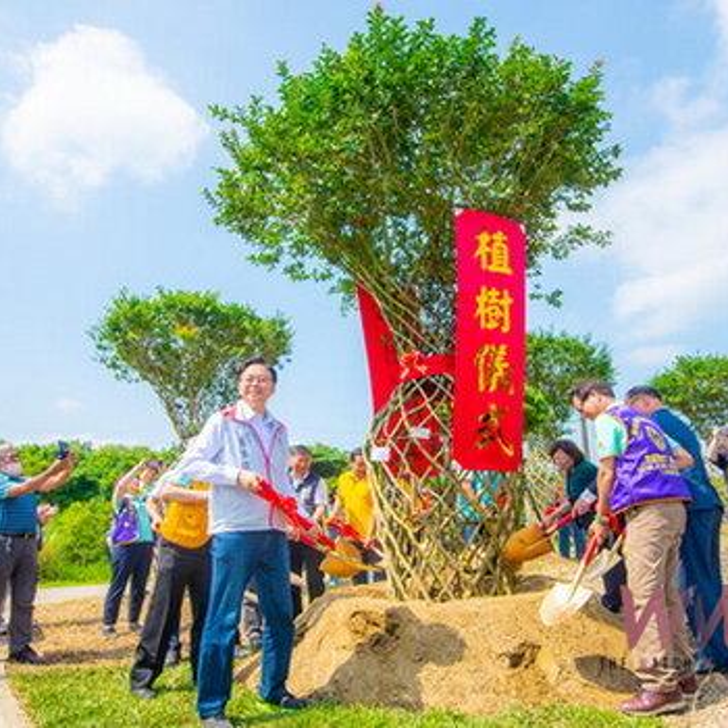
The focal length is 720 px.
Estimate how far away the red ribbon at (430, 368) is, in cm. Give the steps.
Edge pixels: (399, 365), (454, 363)
True size ≈ 40.1 cm
Apparent size = √((454 − 399)² + (365 − 363)²) = 55 px
Depth = focal length × true size ÷ apparent size = 720 × 40.1 ÷ 55 = 524.9 cm
